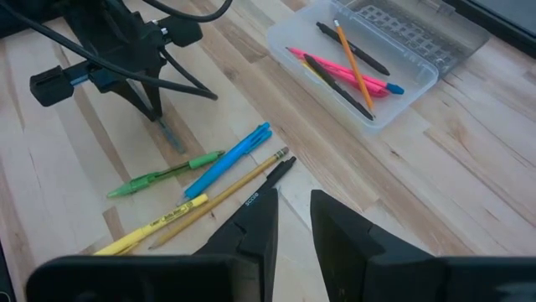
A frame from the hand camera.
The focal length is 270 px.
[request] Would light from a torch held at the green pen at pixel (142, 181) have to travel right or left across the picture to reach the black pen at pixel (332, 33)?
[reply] Right
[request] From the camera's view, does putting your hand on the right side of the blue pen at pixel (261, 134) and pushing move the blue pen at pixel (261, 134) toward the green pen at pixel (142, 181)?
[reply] Yes
